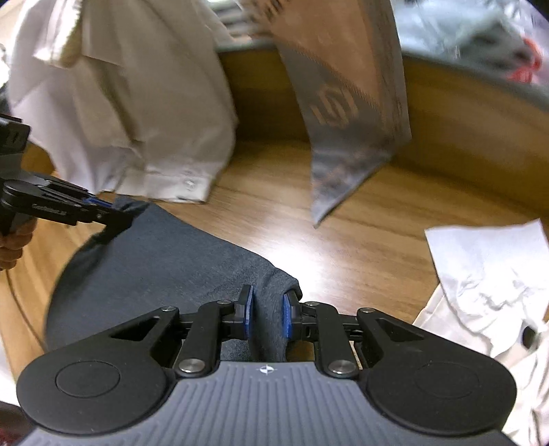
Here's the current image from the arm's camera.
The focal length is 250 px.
- Along the viewing direction, how far away is point (x=311, y=21)?
[A] 52 millimetres
[B] 167 millimetres
[C] 113 millimetres
[D] 77 millimetres
- B
- So how far away from us is point (x=129, y=310) in this picture?
[A] 338 millimetres
[B] 213 millimetres
- B
- Work out how far point (x=167, y=198) is from the camera's viewpoint.
[A] 319 millimetres
[B] 1030 millimetres
[C] 573 millimetres
- A
- Point (x=111, y=48) from point (x=167, y=198), distance?
[A] 56 millimetres
[B] 110 millimetres
[C] 217 millimetres
[D] 28 millimetres
- C
- the camera and point (x=243, y=74) more than 380 millimetres apart?
[A] Yes
[B] No
- B
- Please tell me the depth of point (x=62, y=196) as seen from the camera.
[A] 248 millimetres
[B] 60 millimetres
[C] 502 millimetres
[D] 122 millimetres
- A
